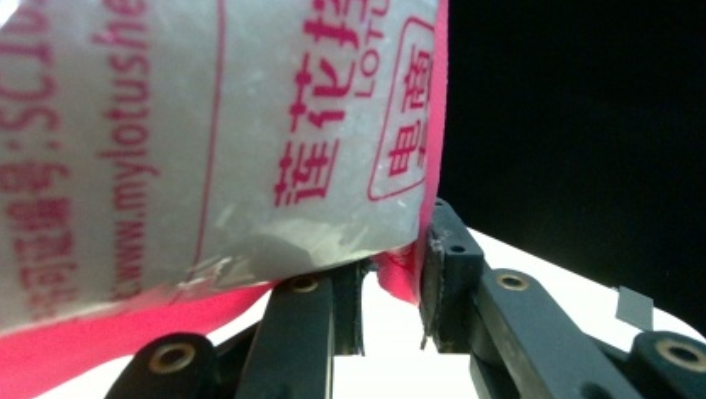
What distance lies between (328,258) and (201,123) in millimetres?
36

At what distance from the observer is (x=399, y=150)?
6.7cm

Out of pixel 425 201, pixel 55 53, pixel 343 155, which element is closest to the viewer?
pixel 55 53

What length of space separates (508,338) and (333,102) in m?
0.046

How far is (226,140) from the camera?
49mm

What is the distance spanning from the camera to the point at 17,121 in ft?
0.124

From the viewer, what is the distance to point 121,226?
4.7 cm

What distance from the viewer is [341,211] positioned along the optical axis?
0.218 ft

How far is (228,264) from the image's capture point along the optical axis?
61mm

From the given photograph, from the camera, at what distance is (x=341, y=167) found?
0.061 metres

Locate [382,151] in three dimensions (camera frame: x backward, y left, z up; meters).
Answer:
(-0.064, -0.005, 0.008)

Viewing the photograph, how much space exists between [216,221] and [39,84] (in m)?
0.026

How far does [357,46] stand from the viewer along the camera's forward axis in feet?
0.171

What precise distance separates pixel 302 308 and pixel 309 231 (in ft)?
0.044

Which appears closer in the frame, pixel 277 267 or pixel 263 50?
pixel 263 50

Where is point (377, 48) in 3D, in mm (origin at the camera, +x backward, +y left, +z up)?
(-54, -4, 22)

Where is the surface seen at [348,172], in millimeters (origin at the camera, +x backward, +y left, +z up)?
(-63, 1, 5)

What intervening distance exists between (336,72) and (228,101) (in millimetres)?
16

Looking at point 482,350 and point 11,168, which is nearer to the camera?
point 11,168

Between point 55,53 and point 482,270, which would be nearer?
point 55,53

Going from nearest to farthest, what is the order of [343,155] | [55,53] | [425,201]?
[55,53], [343,155], [425,201]

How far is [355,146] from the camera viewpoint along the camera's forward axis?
61mm
